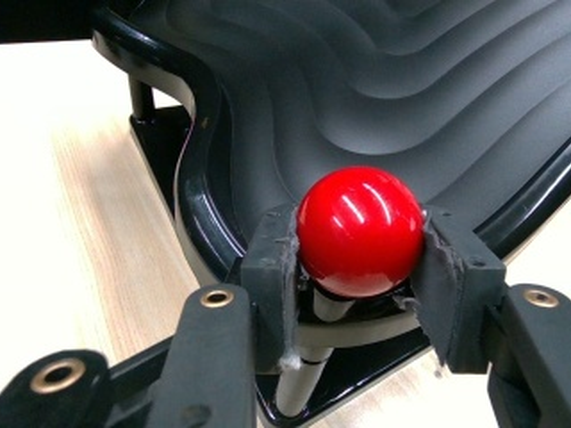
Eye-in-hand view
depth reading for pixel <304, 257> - 89 millimeters
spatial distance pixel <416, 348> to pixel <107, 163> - 254 millimeters
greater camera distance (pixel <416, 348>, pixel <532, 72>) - pixel <416, 348>
